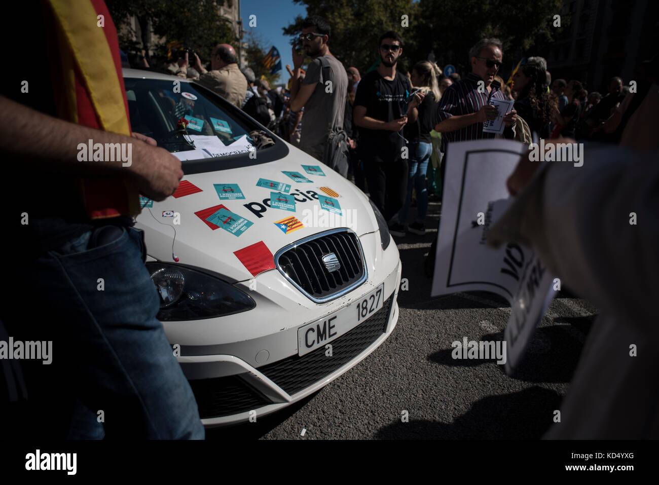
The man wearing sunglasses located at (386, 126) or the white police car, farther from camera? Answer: Seen from the camera, of the man wearing sunglasses located at (386, 126) and the white police car the further one is the man wearing sunglasses.
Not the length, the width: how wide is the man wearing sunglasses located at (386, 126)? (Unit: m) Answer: The real-world width of the man wearing sunglasses located at (386, 126) is close to 0.52 m.
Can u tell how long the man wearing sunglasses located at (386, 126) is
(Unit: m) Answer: The maximum extent of the man wearing sunglasses located at (386, 126) is roughly 1.77 m.
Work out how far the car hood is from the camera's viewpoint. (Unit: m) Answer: The depth of the car hood is 2.35 m.
